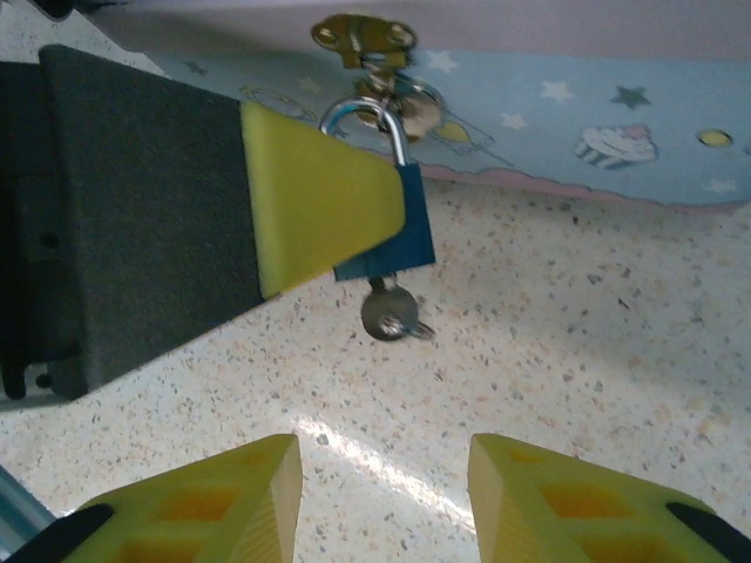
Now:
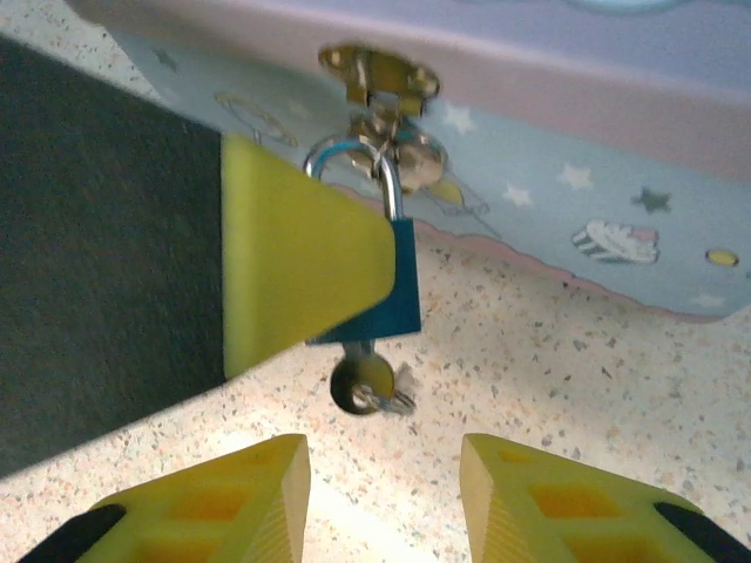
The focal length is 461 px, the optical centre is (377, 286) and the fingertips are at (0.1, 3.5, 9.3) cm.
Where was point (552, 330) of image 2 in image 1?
[565, 267]
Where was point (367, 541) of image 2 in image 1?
[405, 483]
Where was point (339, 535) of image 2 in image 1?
[379, 479]
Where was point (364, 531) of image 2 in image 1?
[400, 475]
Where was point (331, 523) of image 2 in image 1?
[371, 468]
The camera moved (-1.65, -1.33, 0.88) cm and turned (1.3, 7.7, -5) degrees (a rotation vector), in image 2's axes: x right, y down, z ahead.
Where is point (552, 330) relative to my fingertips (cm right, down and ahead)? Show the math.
In image 1: (565, 267)
Lens distortion: small
Without the rotation = (565, 267) rotated by (-1.3, -7.7, 5) degrees = (497, 291)
Disparity in x = 497 - 552 = -55 px
Pixels from centre = 497 - 377 = 120 px
Depth = (focal length × move right - pixels from centre × move ahead) / disparity = (461 × (-1.65) - 120 × 0.88) / (-55) = (-760.65 - 105.6) / (-55) = -866.25 / (-55) = 15.8 cm
Right of the camera = (x - centre x) × depth / focal length = (552 - 377) × 15.8 / 461 = 6.0 cm
Down from the camera = (y - centre y) × depth / focal length = (330 - 286) × 15.8 / 461 = 1.5 cm
From the fingertips = (right, down, depth) - fingertips = (6.0, 1.5, 15.8) - (0.1, 3.5, 9.3) = (5.9, -2.0, 6.5) cm
Between the fingers? no
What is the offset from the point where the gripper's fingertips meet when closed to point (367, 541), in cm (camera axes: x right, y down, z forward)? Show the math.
In image 1: (405, 483)
Lens distortion: small
Without the rotation = (405, 483) rotated by (-1.3, -7.7, 5) degrees = (325, 495)
Disparity in y = 495 - 541 = -46 px
Pixels from centre = 495 - 286 = 209 px
Depth = (focal length × move down - pixels from centre × move ahead) / disparity = (461 × (-1.33) - 209 × 0.88) / (-46) = (-613.13 - 183.92) / (-46) = -797.05 / (-46) = 17.3 cm
Right of the camera = (x - centre x) × depth / focal length = (367 - 377) × 17.3 / 461 = -0.4 cm
Down from the camera = (y - centre y) × depth / focal length = (541 - 286) × 17.3 / 461 = 9.6 cm
From the fingertips = (right, down, depth) - fingertips = (-0.4, 9.6, 17.3) - (0.1, 3.5, 9.3) = (-0.5, 6.1, 8.0) cm
Between the fingers? no
